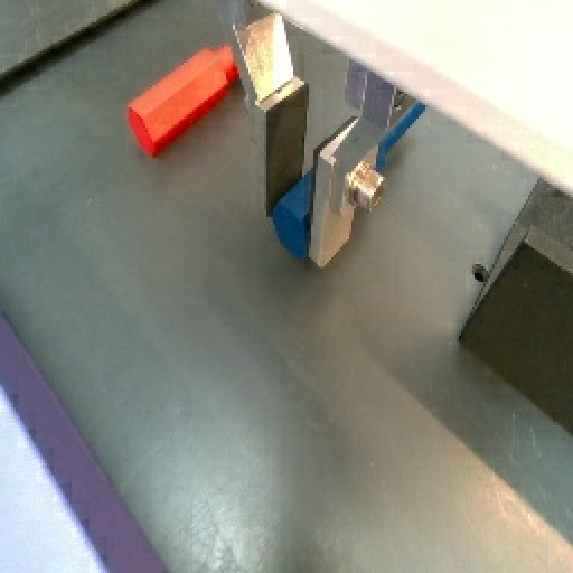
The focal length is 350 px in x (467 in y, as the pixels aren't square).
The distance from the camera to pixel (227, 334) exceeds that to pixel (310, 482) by 24 mm.
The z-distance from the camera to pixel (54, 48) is 232 mm.
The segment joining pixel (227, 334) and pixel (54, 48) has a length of 205 mm.
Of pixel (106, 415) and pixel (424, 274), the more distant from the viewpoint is pixel (424, 274).
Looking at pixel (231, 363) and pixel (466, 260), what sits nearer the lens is pixel (231, 363).
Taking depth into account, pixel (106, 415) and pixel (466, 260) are 162 mm apart.
